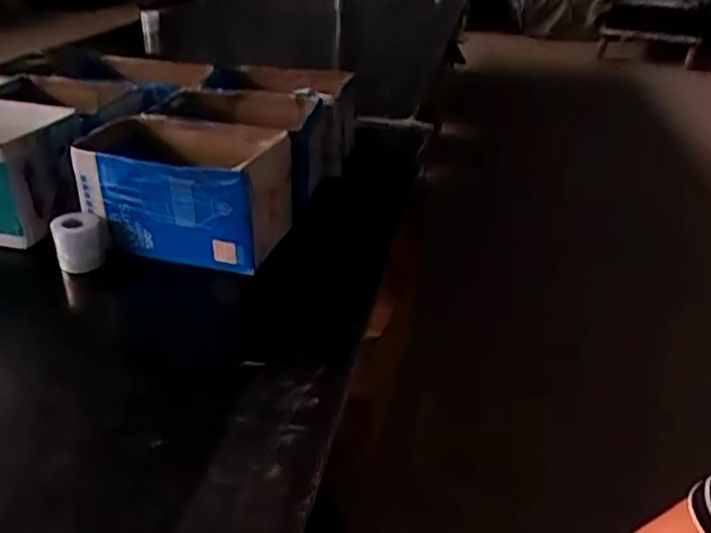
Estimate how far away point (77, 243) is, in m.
0.884
